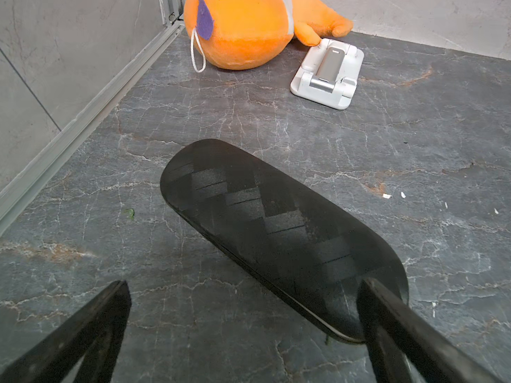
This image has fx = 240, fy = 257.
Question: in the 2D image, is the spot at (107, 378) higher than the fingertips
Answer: Nope

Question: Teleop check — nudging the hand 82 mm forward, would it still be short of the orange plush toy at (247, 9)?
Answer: Yep

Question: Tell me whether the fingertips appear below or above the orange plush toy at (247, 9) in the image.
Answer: Below

